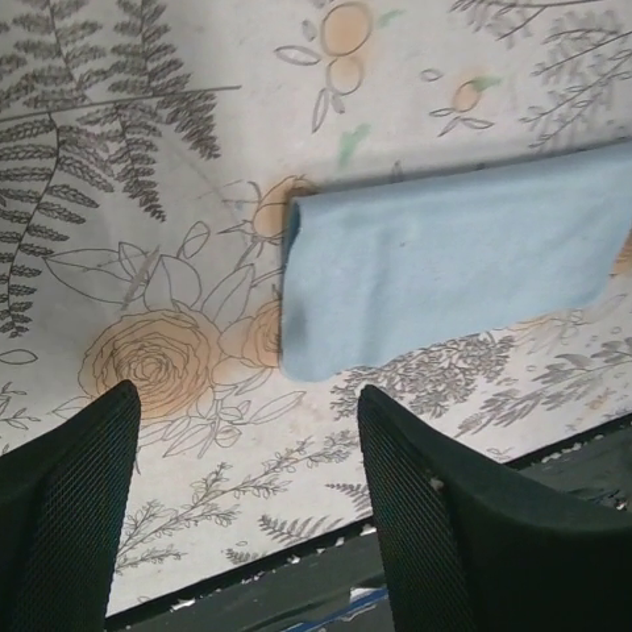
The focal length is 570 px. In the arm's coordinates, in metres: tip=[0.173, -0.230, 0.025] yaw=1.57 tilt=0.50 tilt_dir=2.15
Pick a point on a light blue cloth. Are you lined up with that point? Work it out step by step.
Light blue cloth: pixel (431, 260)
Going straight down, the gripper lands at: (221, 349)
Offset right in the picture ~ 0.068 m
Offset up in the picture ~ 0.016 m
Picture right, in the arm's axes = (cos(yaw), sin(yaw)) = (cos(1.57), sin(1.57)) = (0.001, 1.000)
Picture up, in the arm's axes = (-sin(yaw), cos(yaw)) = (-1.000, 0.001)
Move = offset right * picture right + offset up * picture up = 0.068 * (0.001, 1.000) + 0.016 * (-1.000, 0.001) = (-0.016, 0.068) m
New position = tip + move = (0.173, -0.230) + (-0.016, 0.068) = (0.157, -0.162) m
Distance to move = sqrt((-0.016)**2 + 0.068**2) = 0.070 m
Lined up (within 0.02 m)? 0.070 >= 0.02, so no
